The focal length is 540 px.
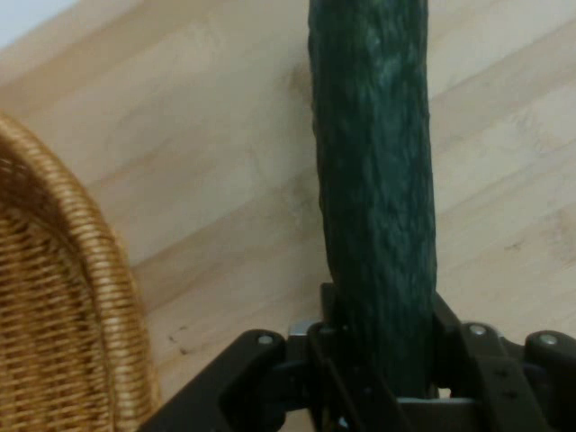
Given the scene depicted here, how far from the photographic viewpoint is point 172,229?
0.241m

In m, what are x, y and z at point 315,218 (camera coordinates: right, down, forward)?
(0.011, 0.001, 0.232)

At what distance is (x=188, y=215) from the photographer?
24.1cm

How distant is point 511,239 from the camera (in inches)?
8.61

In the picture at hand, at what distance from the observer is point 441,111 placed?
0.223 m

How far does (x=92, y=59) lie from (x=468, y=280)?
0.190 metres

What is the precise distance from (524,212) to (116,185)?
173 mm

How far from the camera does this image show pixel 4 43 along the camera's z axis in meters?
0.253

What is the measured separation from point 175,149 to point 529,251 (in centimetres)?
15.6

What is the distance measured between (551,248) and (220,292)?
13.6 cm

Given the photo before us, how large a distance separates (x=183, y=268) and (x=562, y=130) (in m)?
0.166

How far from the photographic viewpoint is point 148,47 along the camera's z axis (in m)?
0.247

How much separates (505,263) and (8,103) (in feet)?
0.747

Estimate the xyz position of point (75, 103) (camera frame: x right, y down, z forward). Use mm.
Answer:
(-97, -51, 249)

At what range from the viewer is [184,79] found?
246 millimetres

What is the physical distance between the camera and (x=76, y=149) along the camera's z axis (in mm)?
246

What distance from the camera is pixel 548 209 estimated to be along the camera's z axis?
0.217 meters

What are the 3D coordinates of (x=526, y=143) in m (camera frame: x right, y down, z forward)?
(0.095, -0.029, 0.219)
